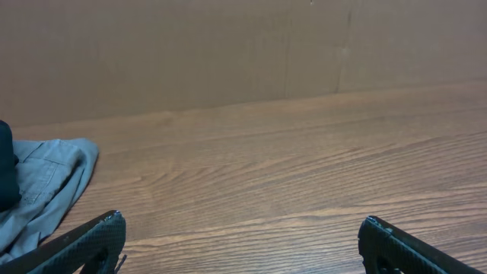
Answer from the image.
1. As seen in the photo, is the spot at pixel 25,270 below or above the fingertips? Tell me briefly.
In the photo, the spot at pixel 25,270 is below the fingertips.
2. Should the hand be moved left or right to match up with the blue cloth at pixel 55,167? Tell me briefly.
My answer: left.
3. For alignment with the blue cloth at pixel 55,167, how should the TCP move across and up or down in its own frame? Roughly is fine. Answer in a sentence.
It's 10 inches to the left and 4 inches down.
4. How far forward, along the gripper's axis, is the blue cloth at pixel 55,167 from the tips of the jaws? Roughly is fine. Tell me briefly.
Roughly 8 inches.
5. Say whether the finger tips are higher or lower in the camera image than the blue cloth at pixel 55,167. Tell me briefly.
In the camera image, the finger tips appear lower than the blue cloth at pixel 55,167.
